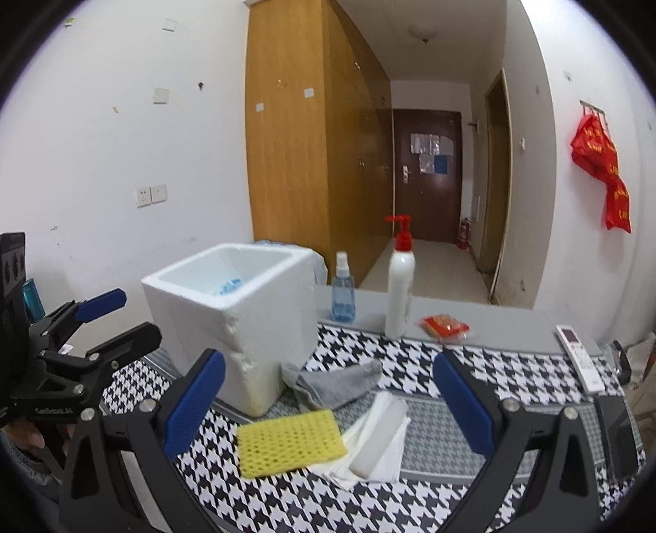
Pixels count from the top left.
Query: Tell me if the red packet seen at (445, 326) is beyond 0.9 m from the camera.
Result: no
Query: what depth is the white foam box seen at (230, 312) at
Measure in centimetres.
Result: 20.6
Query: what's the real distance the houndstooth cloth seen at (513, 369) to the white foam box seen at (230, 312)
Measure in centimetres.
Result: 40.2
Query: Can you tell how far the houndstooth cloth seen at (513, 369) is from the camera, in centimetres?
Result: 29.6
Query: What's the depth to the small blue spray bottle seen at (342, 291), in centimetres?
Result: 44.4
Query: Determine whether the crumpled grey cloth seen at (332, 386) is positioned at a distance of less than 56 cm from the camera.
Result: yes
